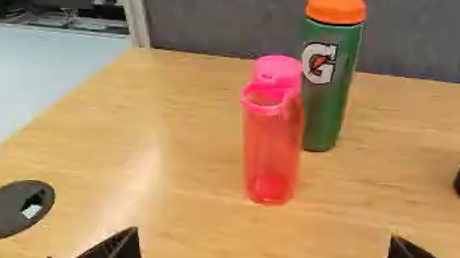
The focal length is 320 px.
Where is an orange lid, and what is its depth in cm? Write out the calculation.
Pixel: (334, 7)
Endpoints: (308, 3), (363, 3)
Span in the image = 363 − 308 = 55 px
Actual span ≈ 6.3 cm
Depth = focal length × actual span / span in the image = 320 × 6.3 / 55 = 36.7 cm
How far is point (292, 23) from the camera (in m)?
0.68
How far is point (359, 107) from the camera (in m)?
0.58
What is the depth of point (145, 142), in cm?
48.7
